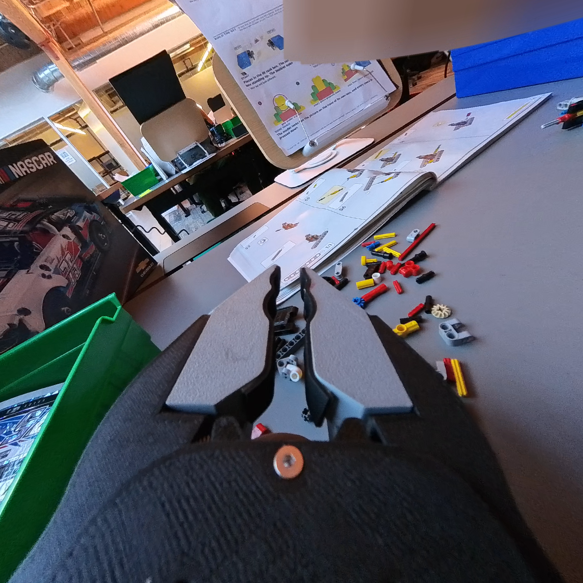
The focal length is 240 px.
How far away from the viewer does the car-picture box at (47, 240) sit? Give it in cm. Answer: 37.2
What's the depth to the open instruction booklet at (347, 202)? Give it in cm. Answer: 35.0
what is distance of the blue bin at (517, 63) to the camera
Give it in cm. Answer: 42.1
Checking: how far is the pale grey connector at (291, 369) from my camera right now? Give it in cm. Answer: 19.3
Any idea how far the pale grey connector at (291, 369) is from pixel (127, 371)? Give it in cm. Answer: 12.4
From where the camera is, is the grey table at (504, 252) the more distant one compared to pixel (26, 215)? (yes/no) Answer: No
From the camera's point of view, is pixel (127, 371) or the green bin at (63, 363) farther away? Answer: green bin at (63, 363)
